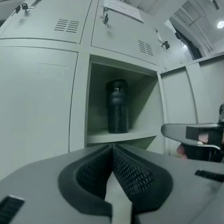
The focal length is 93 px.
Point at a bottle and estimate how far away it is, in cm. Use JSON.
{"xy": [116, 105], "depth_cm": 32.0}
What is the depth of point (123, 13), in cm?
35.8
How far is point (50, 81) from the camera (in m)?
0.184
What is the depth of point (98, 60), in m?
0.260
